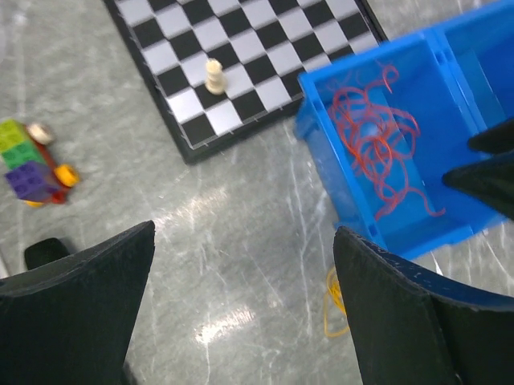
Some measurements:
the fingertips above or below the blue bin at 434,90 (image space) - below
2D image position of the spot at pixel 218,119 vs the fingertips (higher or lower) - higher
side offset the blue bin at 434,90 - 8 inches right
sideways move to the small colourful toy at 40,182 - 9 inches left
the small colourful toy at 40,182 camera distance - 13 inches
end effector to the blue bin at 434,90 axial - 9 inches
